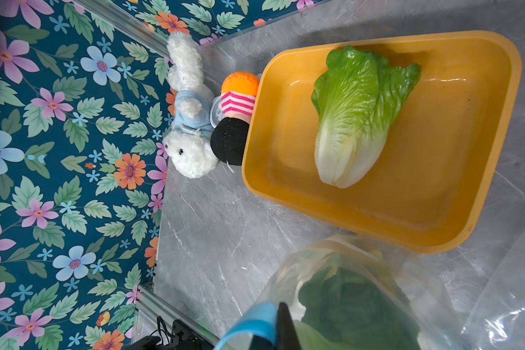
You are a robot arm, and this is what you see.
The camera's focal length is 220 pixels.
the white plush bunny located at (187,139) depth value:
50 cm
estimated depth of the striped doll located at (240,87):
41 cm
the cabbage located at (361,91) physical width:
13 cm
